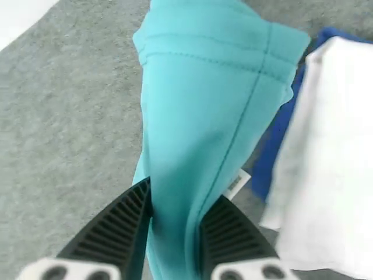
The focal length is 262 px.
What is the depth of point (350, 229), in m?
0.19
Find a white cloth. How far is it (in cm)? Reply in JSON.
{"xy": [327, 146], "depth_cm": 19.1}
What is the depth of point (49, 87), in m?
0.32
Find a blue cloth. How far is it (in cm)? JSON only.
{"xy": [267, 165], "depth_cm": 23.7}
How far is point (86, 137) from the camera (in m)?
0.30
